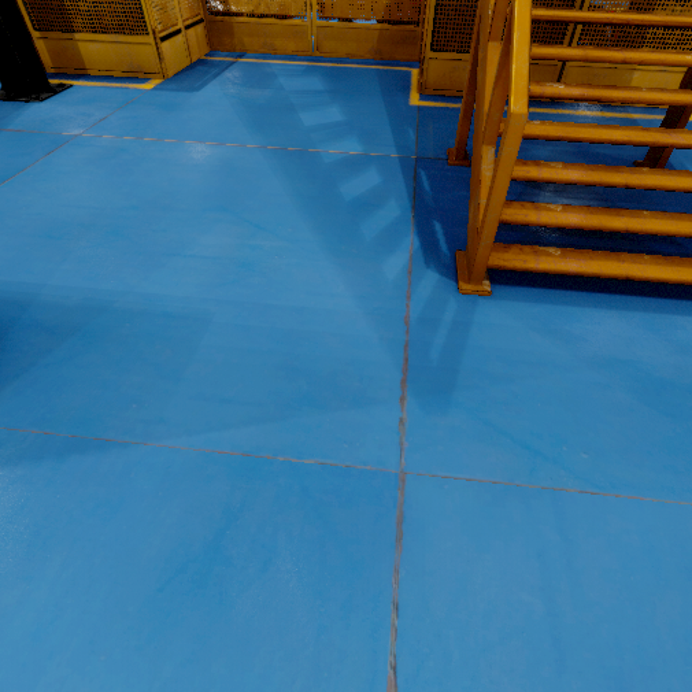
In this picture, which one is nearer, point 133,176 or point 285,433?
point 285,433

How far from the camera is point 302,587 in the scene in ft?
5.88

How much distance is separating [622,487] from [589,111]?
617cm

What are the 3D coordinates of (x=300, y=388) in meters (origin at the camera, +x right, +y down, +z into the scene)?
(-0.26, 0.25, 2.56)

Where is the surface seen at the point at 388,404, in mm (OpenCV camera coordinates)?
(243, 336, 2467)

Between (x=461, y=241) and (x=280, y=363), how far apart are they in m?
1.98

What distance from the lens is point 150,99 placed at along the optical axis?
20.9 feet

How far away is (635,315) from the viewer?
9.94ft

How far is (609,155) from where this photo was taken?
5101 millimetres

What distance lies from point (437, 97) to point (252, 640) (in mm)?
7135

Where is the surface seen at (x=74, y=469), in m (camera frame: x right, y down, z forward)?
(-1.33, 0.61, 2.19)

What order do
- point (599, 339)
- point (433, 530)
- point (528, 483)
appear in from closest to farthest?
point (433, 530) → point (528, 483) → point (599, 339)

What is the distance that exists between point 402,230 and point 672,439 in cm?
250

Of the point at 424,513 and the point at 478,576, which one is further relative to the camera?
the point at 424,513

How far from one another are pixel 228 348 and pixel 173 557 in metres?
1.27

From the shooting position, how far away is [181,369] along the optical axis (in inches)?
105

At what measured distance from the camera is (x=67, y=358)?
2728mm

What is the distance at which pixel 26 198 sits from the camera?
4214mm

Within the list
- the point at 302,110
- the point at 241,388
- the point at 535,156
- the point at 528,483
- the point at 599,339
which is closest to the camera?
the point at 528,483

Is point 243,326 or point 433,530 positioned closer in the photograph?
point 433,530

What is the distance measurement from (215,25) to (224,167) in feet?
17.9

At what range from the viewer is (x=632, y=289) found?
3245mm

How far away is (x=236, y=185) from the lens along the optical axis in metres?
4.44
